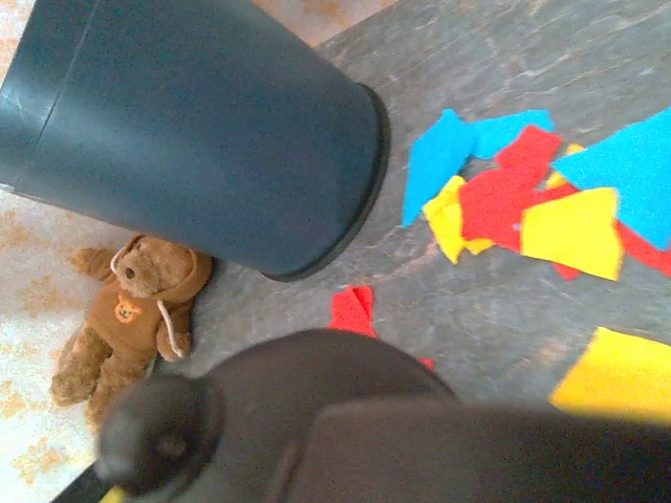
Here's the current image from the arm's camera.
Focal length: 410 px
depth from camera for the bin near (199, 126)
Report lengths in millimeters. Answer in JSON. Answer: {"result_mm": 270}
depth check: pixel (247, 255) beyond pixel (112, 60)? Answer in JSON. Answer: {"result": true}
Which is closer to where the photo was taken from, pixel (334, 182) or pixel (633, 124)? Answer in JSON. Answer: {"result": "pixel (633, 124)"}
Guess how far pixel (310, 41) is from the lens. Report lengths in millimeters. Answer in JSON. Answer: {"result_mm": 540}
